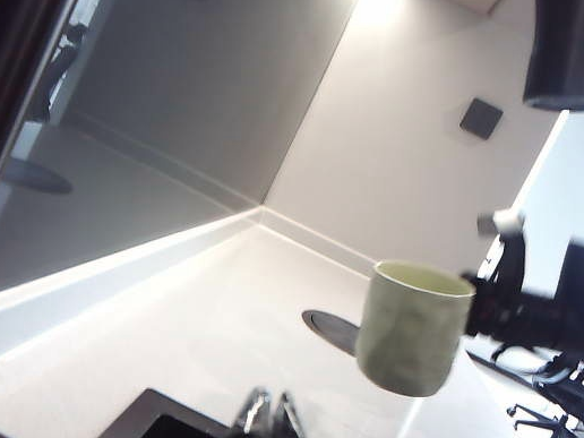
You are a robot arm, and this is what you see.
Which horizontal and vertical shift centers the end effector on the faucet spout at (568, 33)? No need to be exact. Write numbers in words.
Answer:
Right by eight centimetres, up by five centimetres.
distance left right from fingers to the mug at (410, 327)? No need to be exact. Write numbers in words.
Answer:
Right by eight centimetres.
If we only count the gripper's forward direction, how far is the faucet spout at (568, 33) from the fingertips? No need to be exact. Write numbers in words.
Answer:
Ten centimetres.
